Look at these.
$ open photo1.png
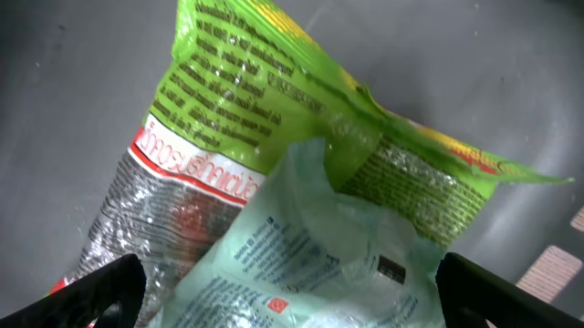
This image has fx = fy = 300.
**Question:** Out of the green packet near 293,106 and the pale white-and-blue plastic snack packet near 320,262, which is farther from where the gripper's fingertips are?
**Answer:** green packet

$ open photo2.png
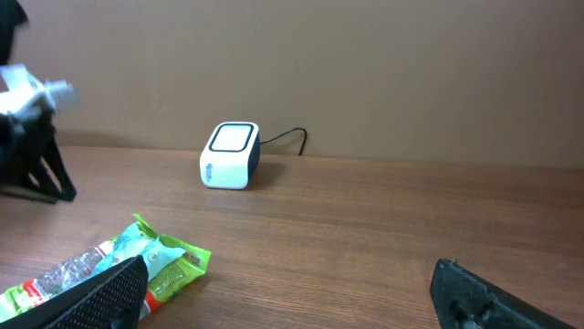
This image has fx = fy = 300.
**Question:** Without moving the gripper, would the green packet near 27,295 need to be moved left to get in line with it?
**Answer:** nope

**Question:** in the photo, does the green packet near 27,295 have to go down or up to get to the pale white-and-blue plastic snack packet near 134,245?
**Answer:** up

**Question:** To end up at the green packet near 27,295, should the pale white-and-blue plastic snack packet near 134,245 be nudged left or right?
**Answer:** left

